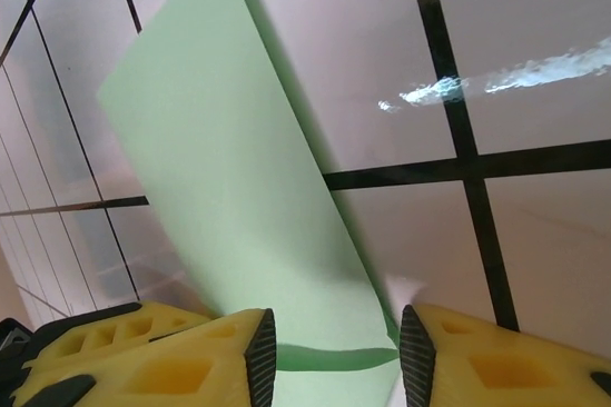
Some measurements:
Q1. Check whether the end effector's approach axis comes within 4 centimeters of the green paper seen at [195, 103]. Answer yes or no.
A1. No

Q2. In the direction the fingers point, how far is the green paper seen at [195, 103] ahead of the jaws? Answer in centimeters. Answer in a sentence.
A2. The axial distance from the jaws to the green paper seen at [195, 103] is 5.5 centimeters.

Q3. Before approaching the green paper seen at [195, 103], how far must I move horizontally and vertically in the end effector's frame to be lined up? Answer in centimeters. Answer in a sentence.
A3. To line the gripper up with the green paper seen at [195, 103] in its own frame, it should move 4.2 centimeters to the left and 3.2 centimeters up.

